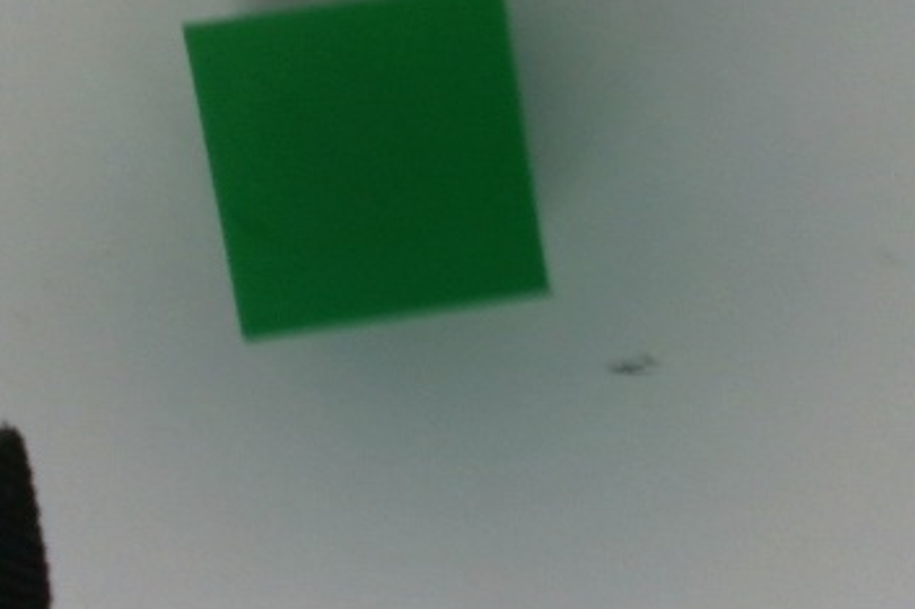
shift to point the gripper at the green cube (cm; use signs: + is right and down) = [-2.1, -3.1]
